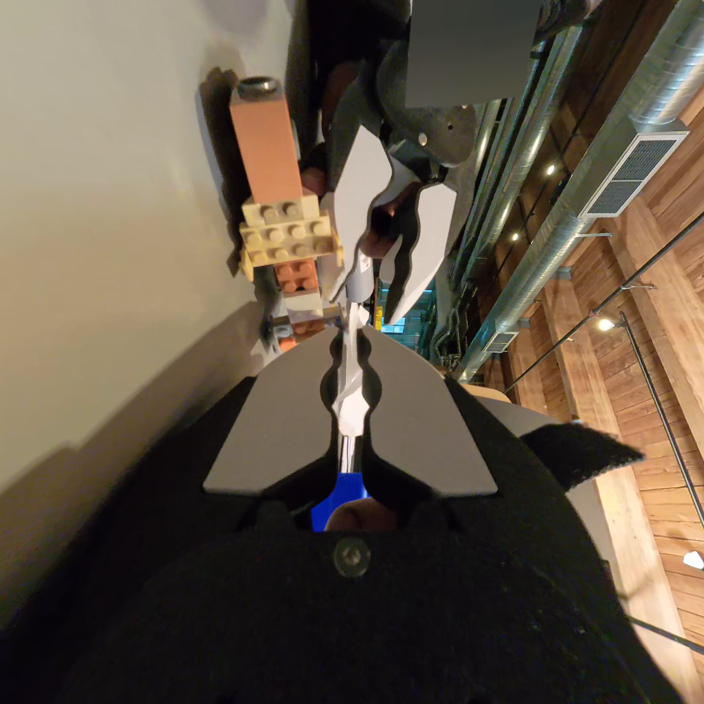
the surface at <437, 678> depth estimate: 1.5 inches
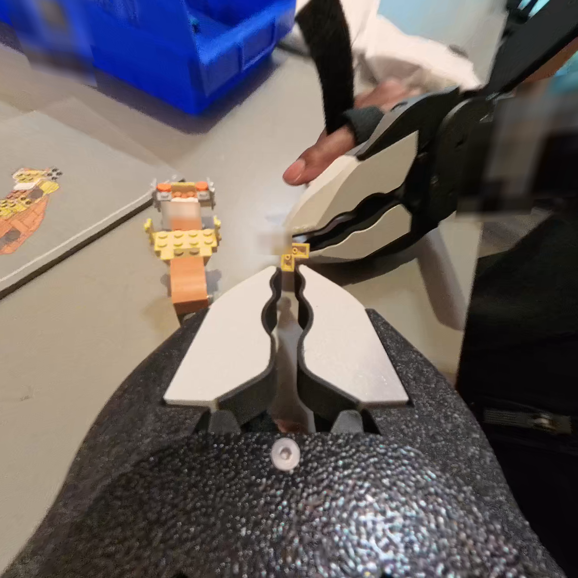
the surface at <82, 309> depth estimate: 5.7 inches
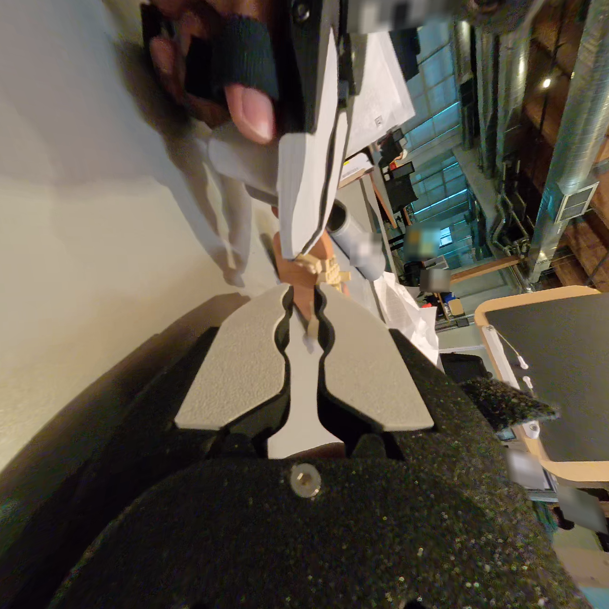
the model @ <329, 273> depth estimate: 7.3 inches
